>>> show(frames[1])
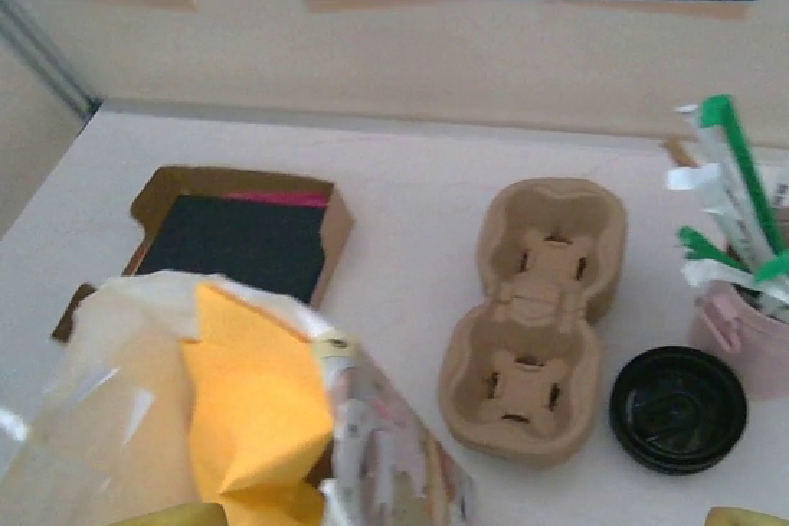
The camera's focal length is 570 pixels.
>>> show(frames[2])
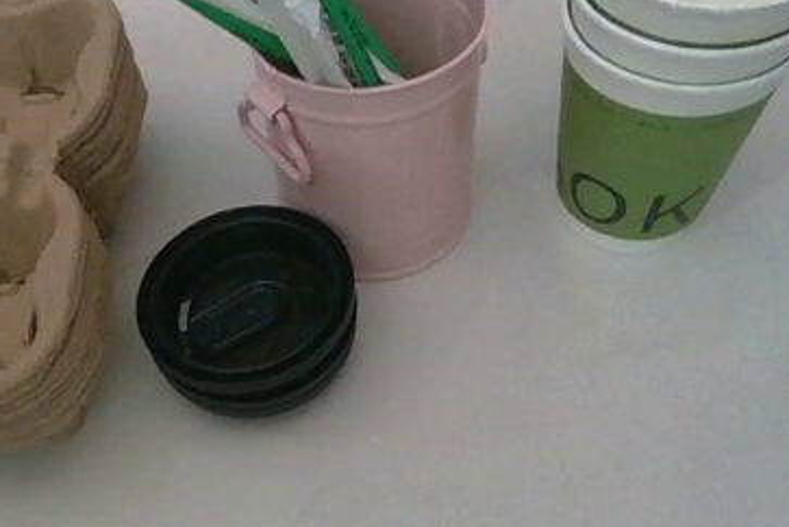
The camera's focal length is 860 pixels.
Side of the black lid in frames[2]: left.
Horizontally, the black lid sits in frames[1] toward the right.
